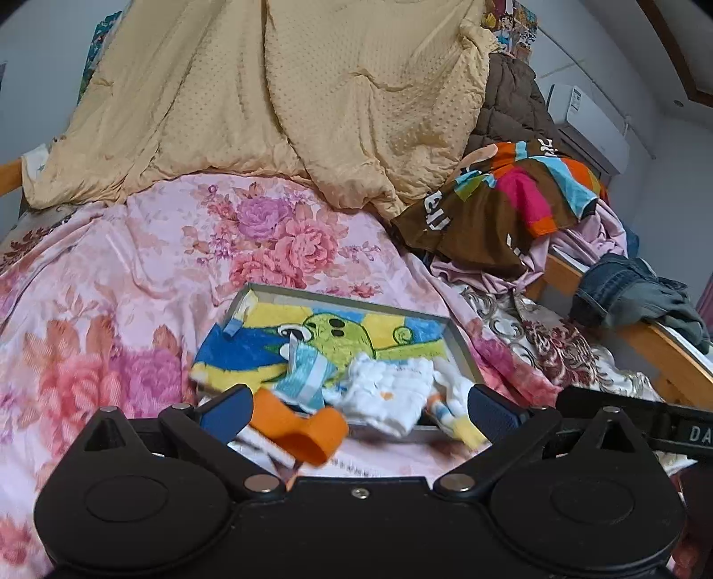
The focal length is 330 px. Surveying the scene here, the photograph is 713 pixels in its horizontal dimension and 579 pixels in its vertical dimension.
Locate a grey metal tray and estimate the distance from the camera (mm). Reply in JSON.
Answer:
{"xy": [356, 303], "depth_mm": 552}

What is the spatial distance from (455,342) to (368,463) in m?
0.30

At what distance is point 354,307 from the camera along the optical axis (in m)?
0.56

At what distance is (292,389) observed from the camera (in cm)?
33.8

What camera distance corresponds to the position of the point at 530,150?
72.1 centimetres

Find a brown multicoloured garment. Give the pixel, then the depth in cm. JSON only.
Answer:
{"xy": [490, 200], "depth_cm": 66.2}

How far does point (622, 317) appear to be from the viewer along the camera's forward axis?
0.44 m

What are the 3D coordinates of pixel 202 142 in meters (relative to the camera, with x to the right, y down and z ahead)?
(-0.371, -0.386, 0.651)

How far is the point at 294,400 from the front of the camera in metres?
0.34

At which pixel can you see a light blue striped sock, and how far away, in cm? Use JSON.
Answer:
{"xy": [307, 374], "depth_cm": 35.1}

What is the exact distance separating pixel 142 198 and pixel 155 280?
261 millimetres

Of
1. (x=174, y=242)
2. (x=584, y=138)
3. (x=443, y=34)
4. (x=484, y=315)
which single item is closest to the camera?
(x=174, y=242)

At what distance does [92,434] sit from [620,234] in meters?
1.04

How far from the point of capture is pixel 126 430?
6.9 centimetres

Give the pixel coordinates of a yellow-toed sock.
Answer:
[463, 427]

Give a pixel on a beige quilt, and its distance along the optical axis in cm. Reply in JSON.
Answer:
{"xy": [267, 111], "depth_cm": 76.1}

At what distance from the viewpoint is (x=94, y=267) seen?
32.1cm

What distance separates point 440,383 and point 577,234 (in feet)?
1.76

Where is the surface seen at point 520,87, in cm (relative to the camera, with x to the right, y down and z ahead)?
(47.5, -65.5, 75.1)

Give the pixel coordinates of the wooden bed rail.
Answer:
(668,352)

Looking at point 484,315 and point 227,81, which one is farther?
point 227,81

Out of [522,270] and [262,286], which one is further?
[522,270]

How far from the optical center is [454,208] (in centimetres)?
73.5
